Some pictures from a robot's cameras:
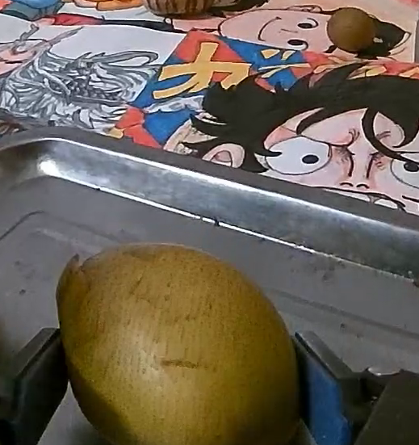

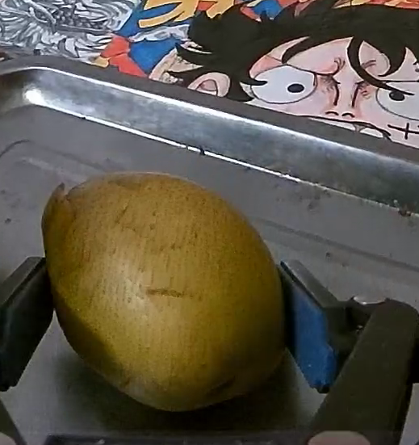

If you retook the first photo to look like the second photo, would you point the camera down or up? Down
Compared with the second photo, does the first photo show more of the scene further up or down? Up
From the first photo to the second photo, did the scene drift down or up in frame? Up
